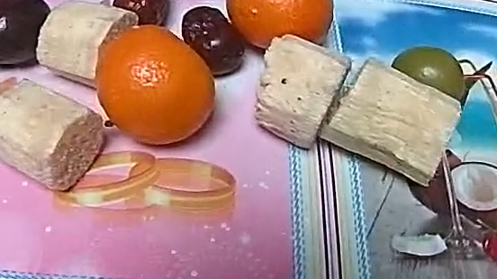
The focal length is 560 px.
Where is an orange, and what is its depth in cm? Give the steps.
Pixel: (153, 85)
Edges: (104, 45), (200, 127)
Size in pixels = √((200 − 104)² + (127 − 45)²) = 126 px
Physical size ≈ 3.7 cm
Distance from the camera = focal length × physical size ÷ size in pixels = 560 × 3.7 ÷ 126 = 16.4 cm
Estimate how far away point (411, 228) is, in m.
0.160
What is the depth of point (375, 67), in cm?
15.4
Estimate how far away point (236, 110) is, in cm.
18.1
